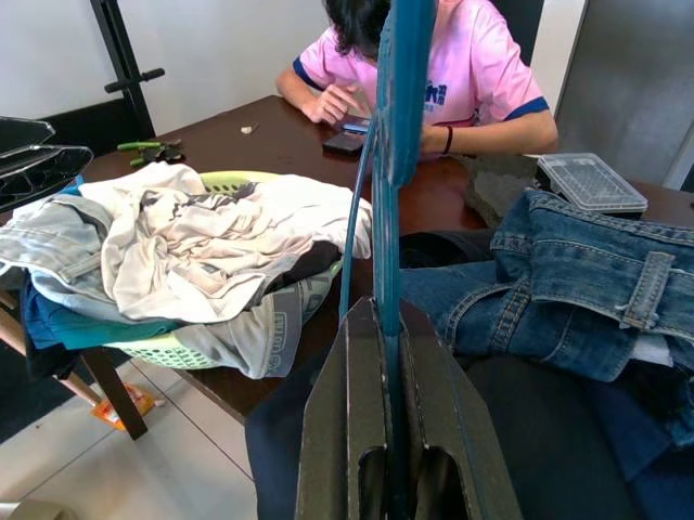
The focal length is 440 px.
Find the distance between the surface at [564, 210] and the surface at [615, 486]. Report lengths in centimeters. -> 18.3
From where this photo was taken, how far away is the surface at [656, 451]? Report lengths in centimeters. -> 27.0
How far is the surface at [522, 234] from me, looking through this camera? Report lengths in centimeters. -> 38.9
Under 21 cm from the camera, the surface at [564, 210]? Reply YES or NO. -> NO
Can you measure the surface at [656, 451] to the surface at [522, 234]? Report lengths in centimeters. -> 18.6
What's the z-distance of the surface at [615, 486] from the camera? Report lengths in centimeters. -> 26.3
